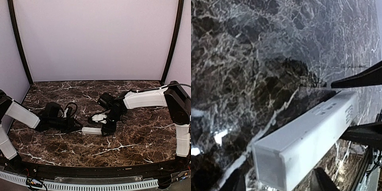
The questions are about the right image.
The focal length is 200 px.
Query: Within 1.8 centimeters, is the end effector aimed at the remote control @ (285, 154)? Yes or no?
Result: yes
Query: How far does the TCP still need to travel forward to reach the level of the remote control @ (285, 154)?
Result: approx. 1.0 centimeters
